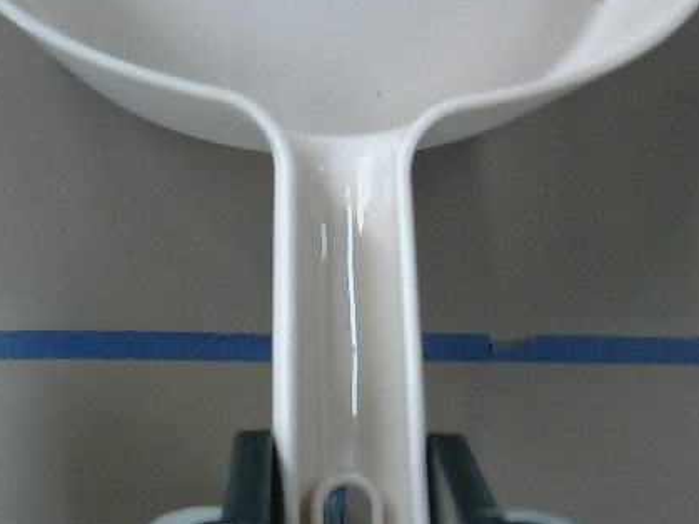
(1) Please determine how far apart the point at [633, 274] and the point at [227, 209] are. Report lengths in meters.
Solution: 0.145 m
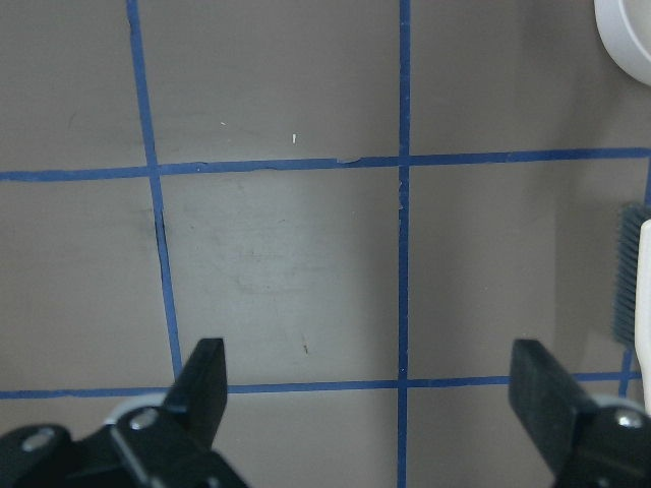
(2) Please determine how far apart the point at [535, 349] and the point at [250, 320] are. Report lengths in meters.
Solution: 0.367 m
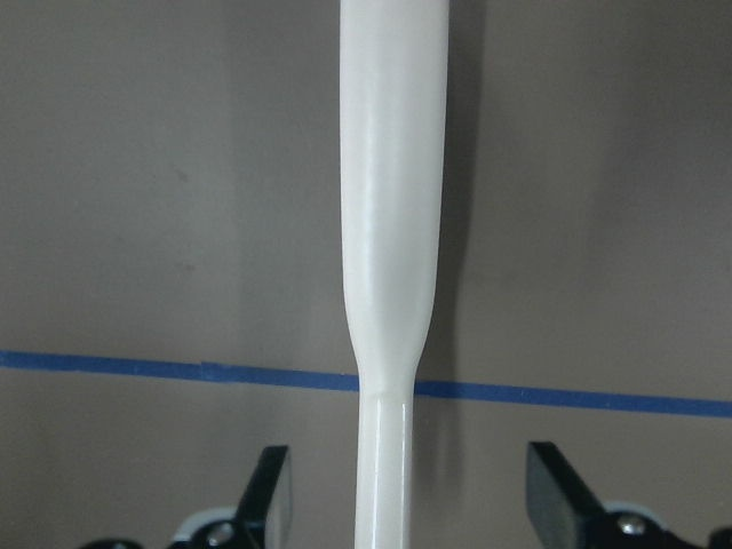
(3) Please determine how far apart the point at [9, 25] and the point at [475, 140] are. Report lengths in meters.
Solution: 0.214 m
